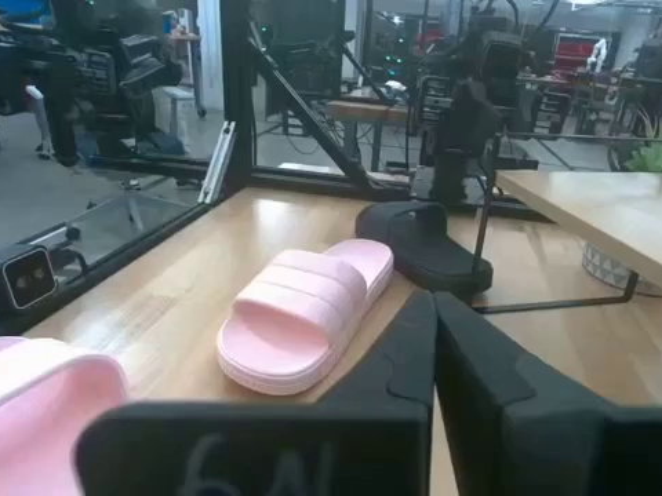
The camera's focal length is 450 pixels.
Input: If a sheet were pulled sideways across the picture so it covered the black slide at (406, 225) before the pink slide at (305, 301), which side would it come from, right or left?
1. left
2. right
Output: 2.
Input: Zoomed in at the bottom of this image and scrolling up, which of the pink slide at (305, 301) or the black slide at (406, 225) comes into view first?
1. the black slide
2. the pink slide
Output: 2.
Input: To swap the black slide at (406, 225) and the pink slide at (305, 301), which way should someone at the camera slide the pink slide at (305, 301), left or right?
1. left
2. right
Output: 2.
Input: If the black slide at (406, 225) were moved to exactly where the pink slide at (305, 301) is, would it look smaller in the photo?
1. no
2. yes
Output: 1.
